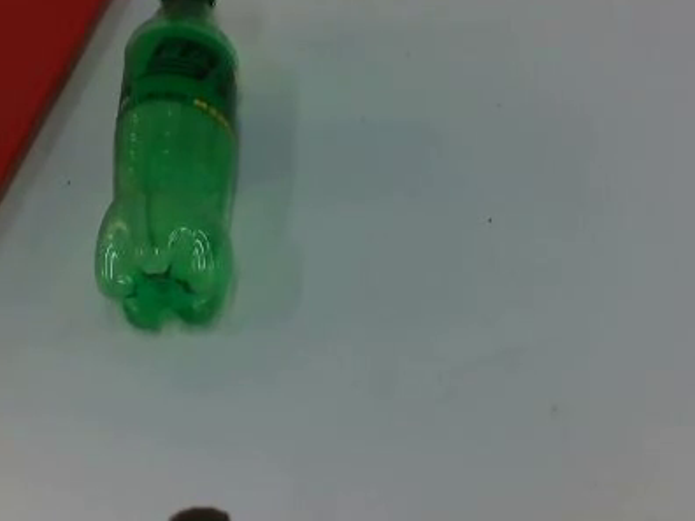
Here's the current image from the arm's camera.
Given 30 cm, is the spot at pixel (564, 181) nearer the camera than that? no
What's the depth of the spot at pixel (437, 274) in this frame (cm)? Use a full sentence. In this image, the depth of the spot at pixel (437, 274) is roughly 51.2 cm.
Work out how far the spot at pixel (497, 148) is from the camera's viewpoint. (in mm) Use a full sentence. From the lens, the spot at pixel (497, 148) is about 569 mm away.
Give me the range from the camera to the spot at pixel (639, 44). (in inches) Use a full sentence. The range from the camera to the spot at pixel (639, 44) is 24.5 in.
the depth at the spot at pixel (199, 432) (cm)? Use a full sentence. The camera sees the spot at pixel (199, 432) at a depth of 45.3 cm.
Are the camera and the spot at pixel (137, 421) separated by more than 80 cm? no
